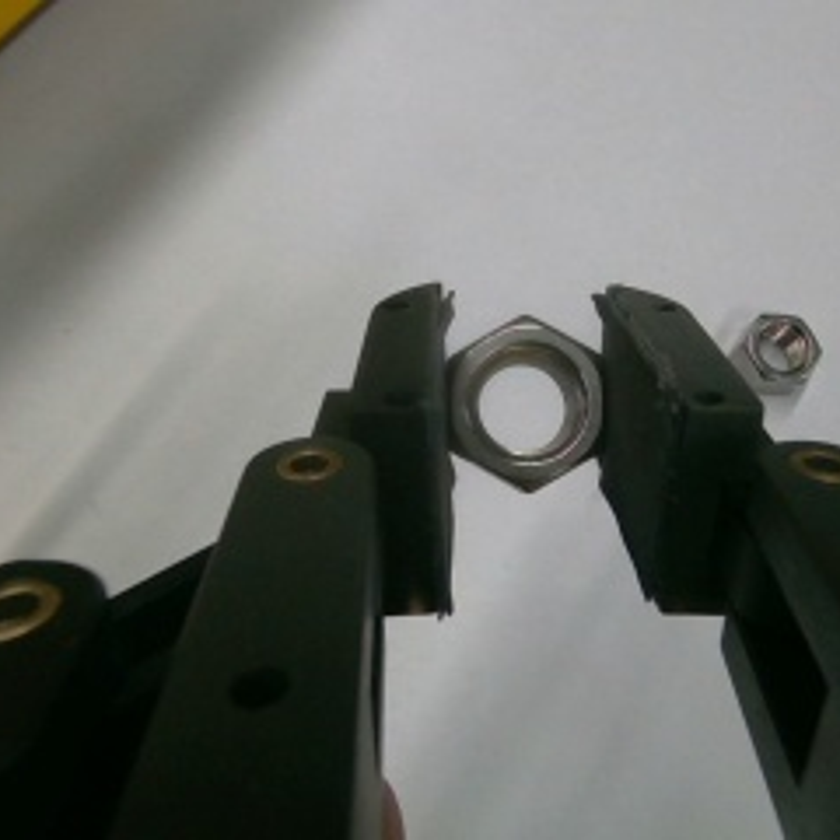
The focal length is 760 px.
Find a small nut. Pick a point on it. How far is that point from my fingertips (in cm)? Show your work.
Where the fingertips would meet: pixel (512, 387), depth ≈ 10.8 cm
Small nut: pixel (775, 358), depth ≈ 21.9 cm
Ahead = object depth - fingertip depth = 21.9 - 10.8 = 11.1 cm
Right of the fingertips ≈ 8.1 cm
Down from the fingertips ≈ -1.3 cm
Distance = √(ahead² + right² + down²) = √(11.1² + 8.1² + (-1.3)²) = 13.8 cm
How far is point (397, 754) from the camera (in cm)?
18.9
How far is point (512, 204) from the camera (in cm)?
23.5
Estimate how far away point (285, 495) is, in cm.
7.6
